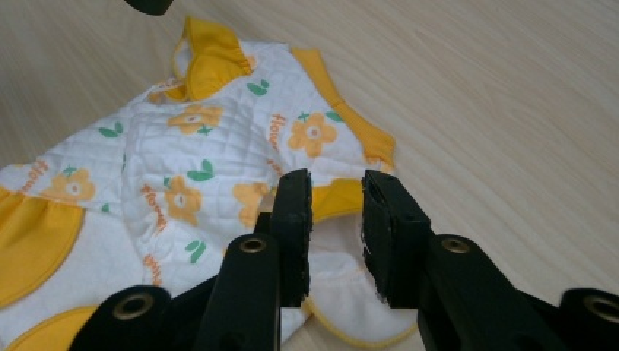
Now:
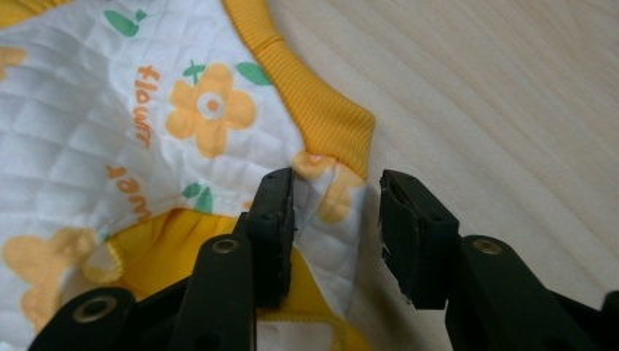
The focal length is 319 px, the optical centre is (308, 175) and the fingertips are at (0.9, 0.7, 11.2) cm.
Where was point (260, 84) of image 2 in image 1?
[338, 121]
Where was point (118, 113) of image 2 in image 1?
[260, 135]
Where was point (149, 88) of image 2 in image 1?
[279, 124]
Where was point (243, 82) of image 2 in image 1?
[329, 121]
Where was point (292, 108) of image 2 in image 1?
[356, 133]
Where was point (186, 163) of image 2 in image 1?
[297, 161]
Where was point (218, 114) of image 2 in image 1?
[317, 136]
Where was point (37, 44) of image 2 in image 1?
[223, 105]
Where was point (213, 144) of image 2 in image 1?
[314, 151]
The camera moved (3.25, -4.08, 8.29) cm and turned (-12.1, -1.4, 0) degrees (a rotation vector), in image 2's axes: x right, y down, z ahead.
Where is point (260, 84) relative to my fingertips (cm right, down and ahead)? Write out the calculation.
Same point in image 1: (338, 121)
Lens distortion: small
With the camera's turn undone = (338, 121) rotated by (12.1, 1.4, 0) degrees = (348, 48)
Shift in x = 348 - 260 = 88 px
Pixels from centre = 348 - 308 = 40 px
Depth = (focal length × move right - pixels from centre × move ahead) / shift = (319 × 3.25 - 40 × 8.29) / 88 = (1036.75 - 331.6) / 88 = 705.15 / 88 = 8.0 cm
Right of the camera = (x - centre x) × depth / focal length = (260 - 308) × 8.0 / 319 = -1.2 cm
Down from the camera = (y - centre y) × depth / focal length = (84 - 175) × 8.0 / 319 = -2.3 cm
Offset = (right, down, depth) - fingertips = (-1.2, -2.3, 8.0) - (0.9, 0.7, 11.2) = (-2.1, -3.0, -3.2) cm
Between the fingers? no
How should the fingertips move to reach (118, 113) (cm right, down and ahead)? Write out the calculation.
Same point in image 1: (260, 135)
Lens distortion: small
With the camera's turn undone = (260, 135) rotated by (12.1, 1.4, 0) degrees = (266, 64)
Shift in x = 266 - 118 = 148 px
Pixels from centre = 266 - 308 = -42 px
Depth = (focal length × move right - pixels from centre × move ahead) / shift = (319 × 3.25 - (-42) × 8.29) / 148 = (1036.75 - (-348.18)) / 148 = 1384.93 / 148 = 9.4 cm
Right of the camera = (x - centre x) × depth / focal length = (118 - 308) × 9.4 / 319 = -5.6 cm
Down from the camera = (y - centre y) × depth / focal length = (113 - 175) × 9.4 / 319 = -1.8 cm
Offset = (right, down, depth) - fingertips = (-5.6, -1.8, 9.4) - (0.9, 0.7, 11.2) = (-6.5, -2.5, -1.8) cm
Between the fingers? no
